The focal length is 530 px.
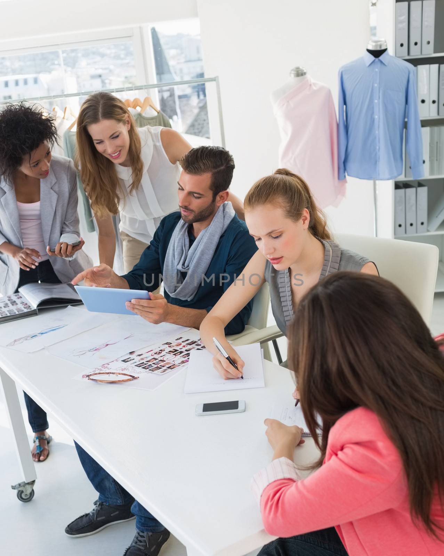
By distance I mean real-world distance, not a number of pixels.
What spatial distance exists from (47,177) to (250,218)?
1.07 m

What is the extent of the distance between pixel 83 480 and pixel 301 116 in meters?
2.33

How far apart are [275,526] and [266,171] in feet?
11.8

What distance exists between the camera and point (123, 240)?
2.70 metres

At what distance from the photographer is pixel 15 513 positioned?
6.49 ft

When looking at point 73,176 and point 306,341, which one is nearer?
point 306,341

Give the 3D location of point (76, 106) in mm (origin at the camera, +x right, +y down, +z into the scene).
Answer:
(-1133, -1337, 4102)

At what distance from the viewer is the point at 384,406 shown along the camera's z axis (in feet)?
2.49

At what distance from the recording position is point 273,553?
1.10m

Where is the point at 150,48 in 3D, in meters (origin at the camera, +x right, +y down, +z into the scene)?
(-0.55, -1.75, 4.02)

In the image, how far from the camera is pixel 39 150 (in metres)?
2.08

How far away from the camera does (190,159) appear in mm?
1889

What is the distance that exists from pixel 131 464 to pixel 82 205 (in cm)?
222

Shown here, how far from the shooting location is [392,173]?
315cm

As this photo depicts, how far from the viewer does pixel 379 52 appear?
9.96 feet

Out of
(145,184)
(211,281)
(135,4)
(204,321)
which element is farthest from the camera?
(135,4)

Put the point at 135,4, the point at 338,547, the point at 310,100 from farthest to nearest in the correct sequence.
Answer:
the point at 135,4
the point at 310,100
the point at 338,547

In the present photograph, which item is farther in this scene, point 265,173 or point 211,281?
point 265,173

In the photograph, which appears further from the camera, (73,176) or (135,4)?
(135,4)

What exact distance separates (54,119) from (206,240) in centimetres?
92

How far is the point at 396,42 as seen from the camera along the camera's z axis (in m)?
3.26

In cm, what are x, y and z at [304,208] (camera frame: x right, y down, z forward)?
(24, -20, 155)

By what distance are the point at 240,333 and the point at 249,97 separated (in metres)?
2.64
